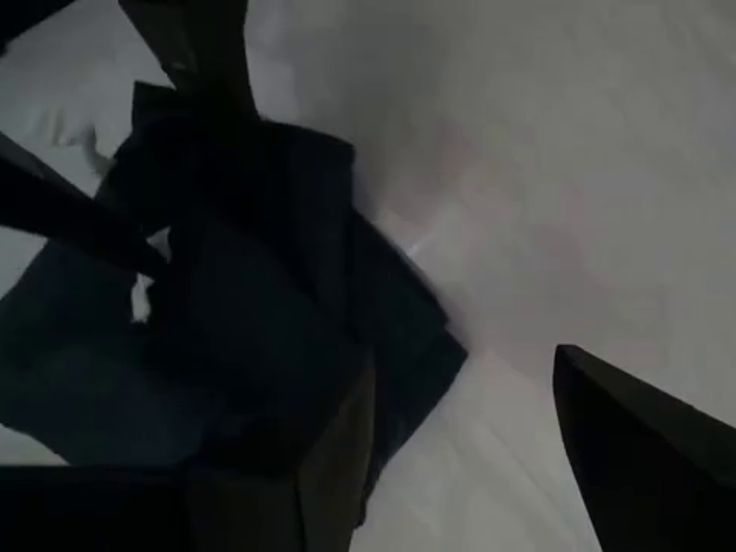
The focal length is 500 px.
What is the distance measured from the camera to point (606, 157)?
18.3cm

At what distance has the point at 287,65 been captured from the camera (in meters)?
0.22

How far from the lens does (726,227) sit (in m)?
0.17

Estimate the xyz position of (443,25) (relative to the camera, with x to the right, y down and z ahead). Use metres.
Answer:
(0.031, -0.102, 0.200)

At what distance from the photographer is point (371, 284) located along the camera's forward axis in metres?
0.20

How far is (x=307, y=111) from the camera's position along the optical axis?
0.719 ft

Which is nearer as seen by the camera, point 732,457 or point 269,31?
point 732,457

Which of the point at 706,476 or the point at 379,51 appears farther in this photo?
the point at 379,51

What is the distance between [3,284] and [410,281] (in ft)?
0.70

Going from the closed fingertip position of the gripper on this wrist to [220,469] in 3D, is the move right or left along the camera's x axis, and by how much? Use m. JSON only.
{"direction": "left", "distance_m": 0.037}

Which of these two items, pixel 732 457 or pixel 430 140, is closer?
pixel 732 457

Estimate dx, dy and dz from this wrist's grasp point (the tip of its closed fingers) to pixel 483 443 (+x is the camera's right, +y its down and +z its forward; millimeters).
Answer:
(27, 50, 92)

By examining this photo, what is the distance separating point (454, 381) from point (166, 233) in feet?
0.41

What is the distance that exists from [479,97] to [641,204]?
0.250ft

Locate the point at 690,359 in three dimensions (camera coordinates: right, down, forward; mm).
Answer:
(121, 31, 175)

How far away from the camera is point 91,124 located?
252 mm

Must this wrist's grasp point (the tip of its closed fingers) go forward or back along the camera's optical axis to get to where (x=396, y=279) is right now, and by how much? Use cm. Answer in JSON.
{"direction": "forward", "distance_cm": 9.5}

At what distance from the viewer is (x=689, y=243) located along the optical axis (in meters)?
0.17

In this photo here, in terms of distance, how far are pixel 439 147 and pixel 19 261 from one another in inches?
8.72

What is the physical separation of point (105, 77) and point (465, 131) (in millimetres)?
176

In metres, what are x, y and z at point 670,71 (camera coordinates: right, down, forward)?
(0.113, -0.077, 0.175)

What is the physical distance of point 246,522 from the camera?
46mm

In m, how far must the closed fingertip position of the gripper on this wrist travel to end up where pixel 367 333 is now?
0.10

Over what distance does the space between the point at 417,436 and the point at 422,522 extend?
0.04 m

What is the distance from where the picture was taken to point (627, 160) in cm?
18.0
